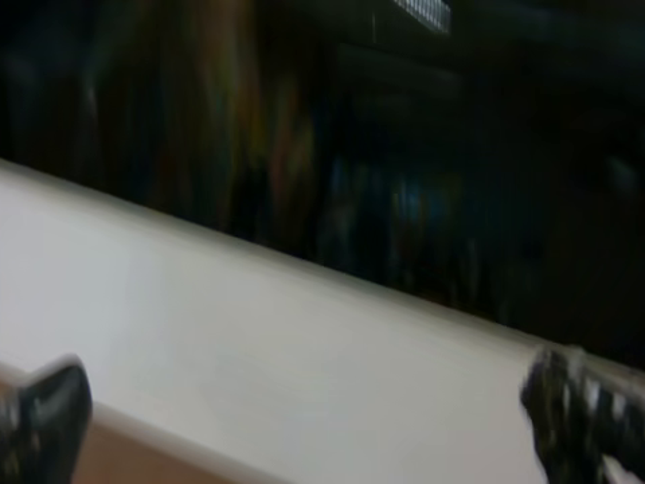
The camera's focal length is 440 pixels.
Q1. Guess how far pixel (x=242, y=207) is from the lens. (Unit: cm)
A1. 80.3

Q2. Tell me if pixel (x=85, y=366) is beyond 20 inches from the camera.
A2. Yes.

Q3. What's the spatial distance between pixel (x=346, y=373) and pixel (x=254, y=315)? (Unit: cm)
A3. 18.6

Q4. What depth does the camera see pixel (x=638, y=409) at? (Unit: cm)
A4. 7.0

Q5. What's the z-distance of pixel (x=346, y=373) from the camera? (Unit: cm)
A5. 75.2

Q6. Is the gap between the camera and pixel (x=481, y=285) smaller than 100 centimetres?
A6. Yes.

